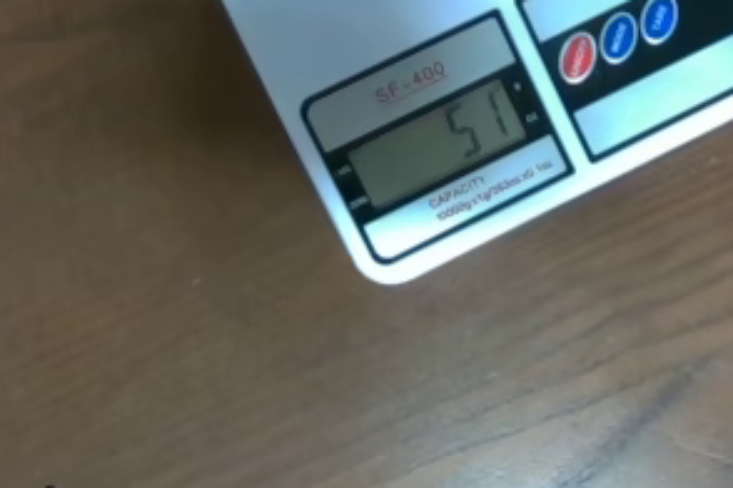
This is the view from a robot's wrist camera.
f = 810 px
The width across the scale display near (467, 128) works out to 0.8 inches.
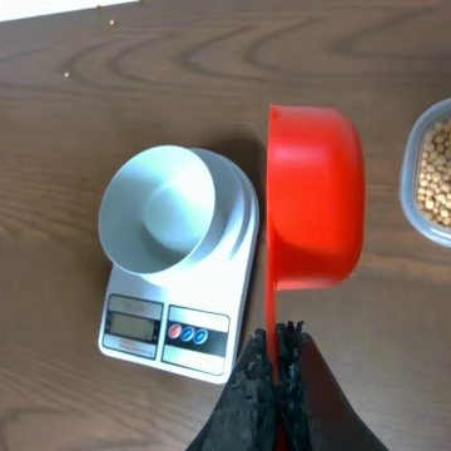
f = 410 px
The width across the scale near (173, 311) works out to 5.1 inches.
